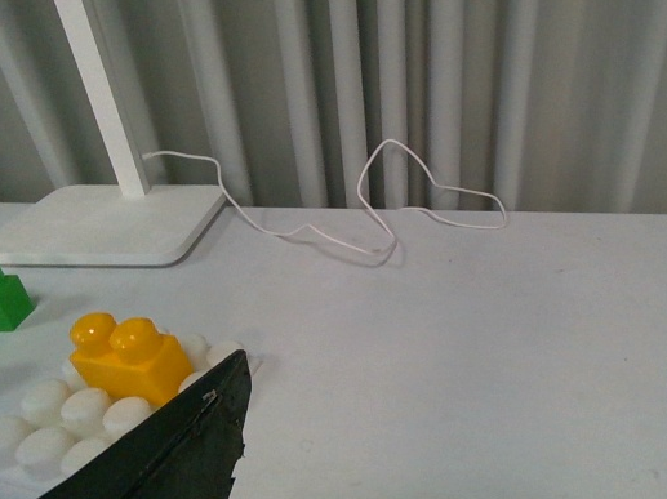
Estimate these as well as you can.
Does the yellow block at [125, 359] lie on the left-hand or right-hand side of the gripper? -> left
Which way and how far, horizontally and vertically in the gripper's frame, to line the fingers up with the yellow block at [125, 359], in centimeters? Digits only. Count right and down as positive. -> [-17.8, 14.2]
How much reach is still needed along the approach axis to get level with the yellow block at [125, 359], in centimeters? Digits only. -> 15.6
